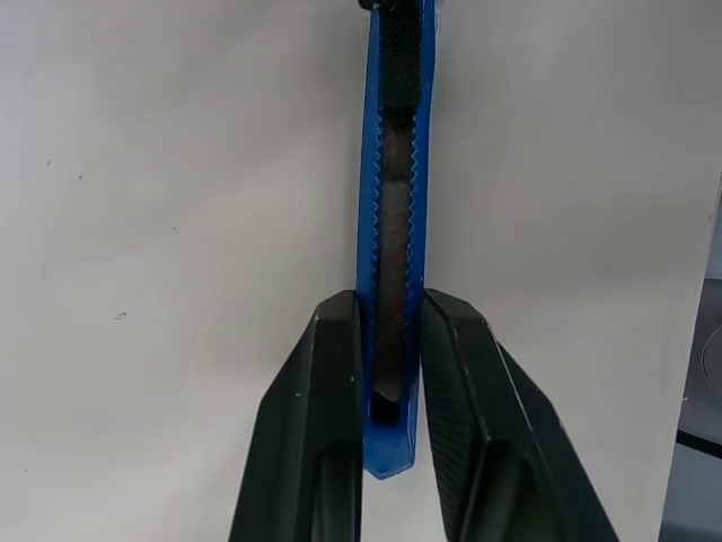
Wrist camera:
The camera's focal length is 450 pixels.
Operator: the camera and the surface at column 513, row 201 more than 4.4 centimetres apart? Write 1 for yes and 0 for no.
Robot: 1
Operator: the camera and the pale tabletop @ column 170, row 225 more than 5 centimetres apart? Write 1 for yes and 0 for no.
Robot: 1
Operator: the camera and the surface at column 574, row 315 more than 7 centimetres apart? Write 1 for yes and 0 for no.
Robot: 1
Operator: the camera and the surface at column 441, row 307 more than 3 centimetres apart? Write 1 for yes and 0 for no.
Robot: 1
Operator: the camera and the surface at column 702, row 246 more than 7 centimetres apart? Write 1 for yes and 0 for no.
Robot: 1
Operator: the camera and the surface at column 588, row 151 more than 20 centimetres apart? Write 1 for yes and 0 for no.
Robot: 0
